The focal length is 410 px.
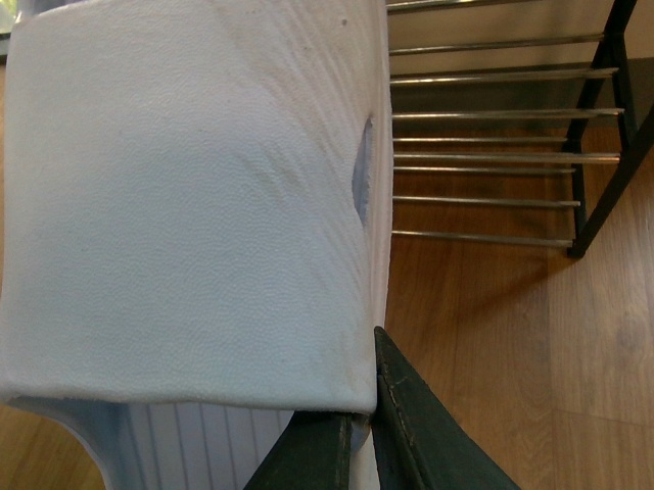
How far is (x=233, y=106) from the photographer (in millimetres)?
67

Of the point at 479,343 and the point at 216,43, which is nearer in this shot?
the point at 216,43

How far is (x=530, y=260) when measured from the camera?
54.4cm

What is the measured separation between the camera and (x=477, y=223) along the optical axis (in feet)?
1.961

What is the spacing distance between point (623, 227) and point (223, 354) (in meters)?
0.630

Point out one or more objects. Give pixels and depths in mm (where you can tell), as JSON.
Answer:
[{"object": "rack", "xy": [492, 157]}, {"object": "pale blue slide sandal", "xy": [194, 225], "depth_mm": 66}]

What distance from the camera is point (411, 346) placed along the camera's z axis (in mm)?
522

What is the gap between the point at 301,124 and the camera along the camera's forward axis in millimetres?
70

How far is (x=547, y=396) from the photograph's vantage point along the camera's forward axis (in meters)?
0.463

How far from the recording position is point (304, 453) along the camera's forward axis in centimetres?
6.0

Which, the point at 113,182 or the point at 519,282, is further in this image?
the point at 519,282

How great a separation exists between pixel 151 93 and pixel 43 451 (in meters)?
0.684

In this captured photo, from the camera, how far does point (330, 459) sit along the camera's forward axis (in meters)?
0.060

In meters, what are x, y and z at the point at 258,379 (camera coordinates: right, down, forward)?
(-0.011, 0.020, 0.064)

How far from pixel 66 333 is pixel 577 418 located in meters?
0.525

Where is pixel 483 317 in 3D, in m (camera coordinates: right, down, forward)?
(0.201, 0.087, 0.521)
